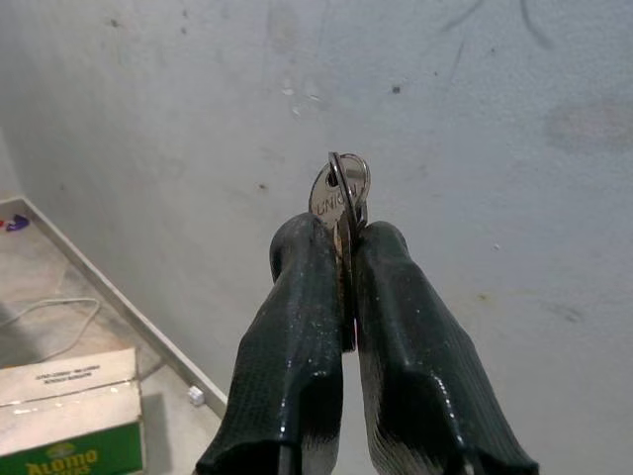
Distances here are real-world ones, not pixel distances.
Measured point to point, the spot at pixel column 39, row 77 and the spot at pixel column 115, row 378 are 73.0 centimeters apart.
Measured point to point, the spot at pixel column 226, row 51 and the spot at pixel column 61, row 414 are 74.6 centimeters apart.
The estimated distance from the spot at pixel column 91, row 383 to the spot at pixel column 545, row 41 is 93.9 centimeters.
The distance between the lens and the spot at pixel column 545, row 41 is 30.3 centimeters.
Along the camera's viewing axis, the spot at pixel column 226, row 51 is 53.5 centimeters out.
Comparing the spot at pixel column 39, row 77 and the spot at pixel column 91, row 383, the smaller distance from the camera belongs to the spot at pixel column 91, row 383.
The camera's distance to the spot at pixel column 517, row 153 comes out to 34.0 centimeters.
